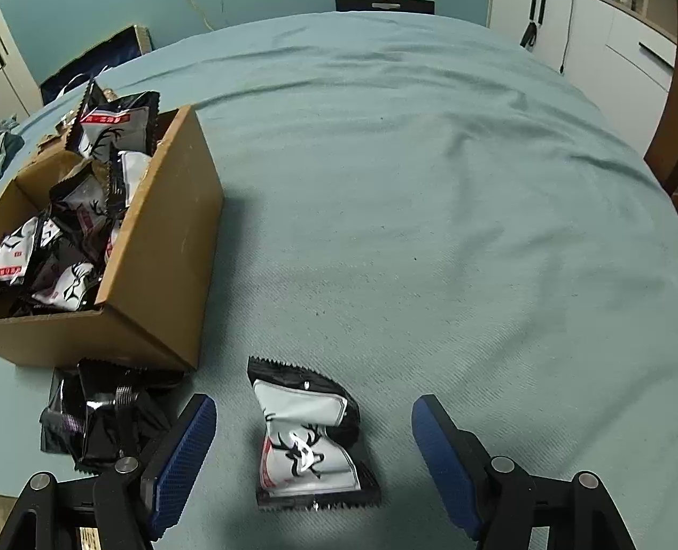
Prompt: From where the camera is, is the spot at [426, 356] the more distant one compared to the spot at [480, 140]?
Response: No.

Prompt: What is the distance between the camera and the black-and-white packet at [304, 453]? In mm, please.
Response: Approximately 100 millimetres.

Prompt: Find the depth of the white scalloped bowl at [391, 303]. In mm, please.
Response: Not in view.

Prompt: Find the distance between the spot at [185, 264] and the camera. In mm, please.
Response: Approximately 134 millimetres.

